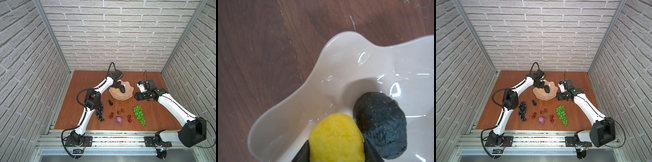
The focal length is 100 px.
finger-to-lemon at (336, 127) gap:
2.7 cm
